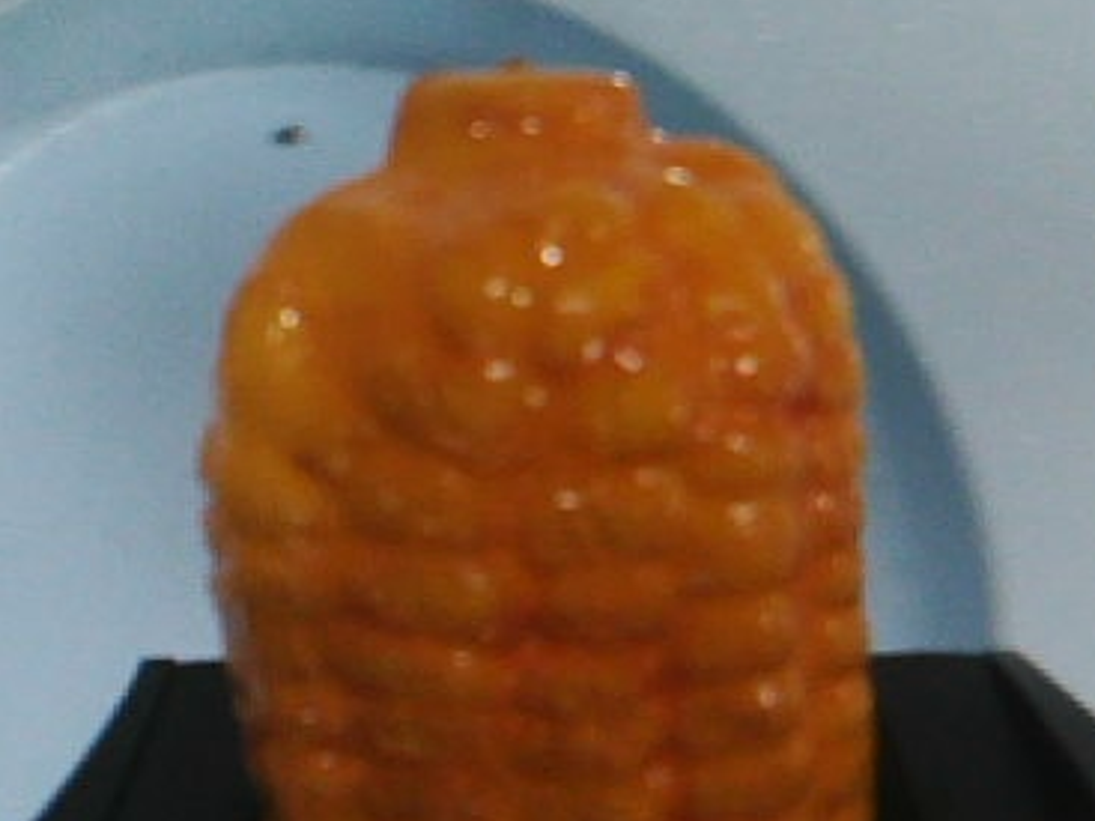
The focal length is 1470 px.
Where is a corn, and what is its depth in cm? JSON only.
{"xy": [529, 452], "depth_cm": 8.4}
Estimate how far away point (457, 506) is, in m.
0.084
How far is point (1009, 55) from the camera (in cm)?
20.4
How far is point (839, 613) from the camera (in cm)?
9.5
